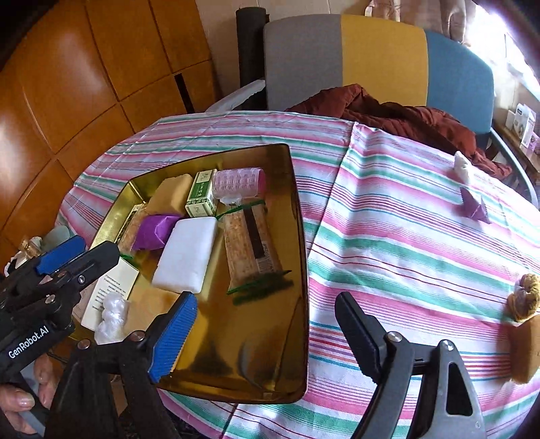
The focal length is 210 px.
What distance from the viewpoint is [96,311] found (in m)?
0.162

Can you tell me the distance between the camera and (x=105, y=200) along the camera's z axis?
1.269 ft

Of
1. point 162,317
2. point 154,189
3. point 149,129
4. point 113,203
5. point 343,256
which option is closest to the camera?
point 162,317

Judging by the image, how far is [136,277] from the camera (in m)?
0.226

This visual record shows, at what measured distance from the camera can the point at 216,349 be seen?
172mm

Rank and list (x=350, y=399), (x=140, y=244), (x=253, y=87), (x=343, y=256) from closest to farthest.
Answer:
(x=350, y=399) < (x=343, y=256) < (x=140, y=244) < (x=253, y=87)

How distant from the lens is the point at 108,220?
25.1 cm

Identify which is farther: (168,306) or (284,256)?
(284,256)

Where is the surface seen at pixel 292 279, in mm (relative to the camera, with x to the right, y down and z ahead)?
(27, 43, 201)

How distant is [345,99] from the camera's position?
0.446m

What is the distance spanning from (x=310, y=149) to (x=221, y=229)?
0.674 feet

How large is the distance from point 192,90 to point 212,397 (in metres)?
1.380

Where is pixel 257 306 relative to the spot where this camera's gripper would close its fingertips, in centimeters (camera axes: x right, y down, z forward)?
(-0.9, 3.1, 6.2)

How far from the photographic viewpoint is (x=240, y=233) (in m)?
0.218

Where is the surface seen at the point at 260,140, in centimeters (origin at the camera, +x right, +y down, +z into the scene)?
(-0.9, -18.6, 37.5)

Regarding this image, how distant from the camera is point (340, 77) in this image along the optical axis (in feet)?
2.155

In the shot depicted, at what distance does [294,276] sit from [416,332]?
13.9 centimetres

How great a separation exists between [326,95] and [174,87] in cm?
91.5

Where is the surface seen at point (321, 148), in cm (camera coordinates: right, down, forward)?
(9.6, -15.0, 32.5)

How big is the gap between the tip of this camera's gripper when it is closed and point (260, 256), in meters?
0.069

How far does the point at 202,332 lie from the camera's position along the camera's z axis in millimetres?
183

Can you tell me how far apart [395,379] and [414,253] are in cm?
18.9

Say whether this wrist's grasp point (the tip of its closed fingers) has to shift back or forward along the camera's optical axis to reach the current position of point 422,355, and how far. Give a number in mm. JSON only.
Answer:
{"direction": "back", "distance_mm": 73}

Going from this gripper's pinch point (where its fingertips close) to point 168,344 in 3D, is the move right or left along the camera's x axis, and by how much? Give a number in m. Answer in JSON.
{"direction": "left", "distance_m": 0.044}

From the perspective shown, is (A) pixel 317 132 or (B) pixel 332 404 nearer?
(B) pixel 332 404

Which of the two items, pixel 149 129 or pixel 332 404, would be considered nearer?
pixel 332 404

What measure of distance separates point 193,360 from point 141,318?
64 mm
